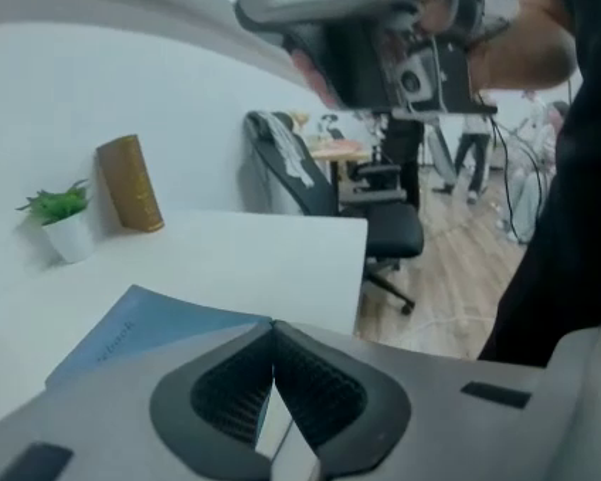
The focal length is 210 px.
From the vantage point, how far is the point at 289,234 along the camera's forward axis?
39.0 centimetres

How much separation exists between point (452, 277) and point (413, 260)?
30.2cm

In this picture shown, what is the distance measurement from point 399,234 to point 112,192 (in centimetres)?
104.6

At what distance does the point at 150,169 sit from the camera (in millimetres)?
518

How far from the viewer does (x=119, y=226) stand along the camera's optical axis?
445 millimetres

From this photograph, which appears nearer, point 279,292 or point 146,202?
point 279,292

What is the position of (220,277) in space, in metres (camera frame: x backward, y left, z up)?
(-0.292, 0.113, -0.055)

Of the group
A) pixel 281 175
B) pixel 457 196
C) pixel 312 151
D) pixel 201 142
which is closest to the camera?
pixel 201 142

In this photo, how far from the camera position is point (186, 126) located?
617 mm

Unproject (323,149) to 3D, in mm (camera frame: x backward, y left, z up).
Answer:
(-1537, -191, 679)

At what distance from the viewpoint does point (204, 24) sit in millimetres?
568

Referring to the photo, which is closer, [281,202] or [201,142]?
[201,142]

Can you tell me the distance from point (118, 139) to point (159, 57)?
1.339ft

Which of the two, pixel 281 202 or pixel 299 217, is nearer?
pixel 299 217

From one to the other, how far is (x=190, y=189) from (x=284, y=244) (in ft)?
1.73

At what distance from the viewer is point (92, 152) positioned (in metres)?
0.34

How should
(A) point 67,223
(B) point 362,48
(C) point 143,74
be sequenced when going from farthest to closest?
(C) point 143,74 > (A) point 67,223 > (B) point 362,48

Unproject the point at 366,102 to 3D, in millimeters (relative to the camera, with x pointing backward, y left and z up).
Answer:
(-138, -52, 99)

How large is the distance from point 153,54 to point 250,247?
0.69 meters

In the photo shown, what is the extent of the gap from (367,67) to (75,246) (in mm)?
544

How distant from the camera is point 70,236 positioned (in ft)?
0.91

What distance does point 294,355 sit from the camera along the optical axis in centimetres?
9.2

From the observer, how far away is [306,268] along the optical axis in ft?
1.00
